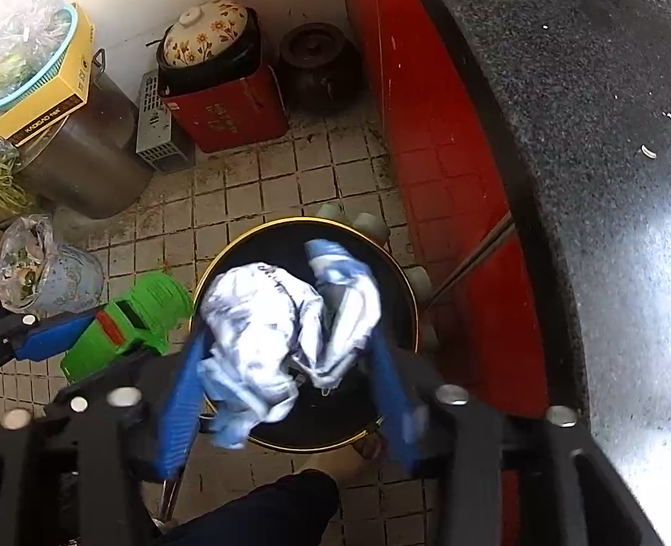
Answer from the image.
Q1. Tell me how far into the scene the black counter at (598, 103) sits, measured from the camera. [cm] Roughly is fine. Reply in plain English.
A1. The camera is separated from the black counter at (598, 103) by 11 cm.

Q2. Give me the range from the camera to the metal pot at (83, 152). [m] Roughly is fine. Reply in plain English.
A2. The z-distance from the camera to the metal pot at (83, 152) is 0.74 m.

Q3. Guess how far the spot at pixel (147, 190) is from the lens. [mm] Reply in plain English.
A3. In camera coordinates, the spot at pixel (147, 190) has a depth of 1000 mm.

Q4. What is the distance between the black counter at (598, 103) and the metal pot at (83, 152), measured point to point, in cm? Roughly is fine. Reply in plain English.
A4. The direct distance between the black counter at (598, 103) and the metal pot at (83, 152) works out to 97 cm.

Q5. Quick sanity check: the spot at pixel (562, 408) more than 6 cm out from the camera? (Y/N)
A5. Y

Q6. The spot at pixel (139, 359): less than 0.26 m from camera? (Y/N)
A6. Y

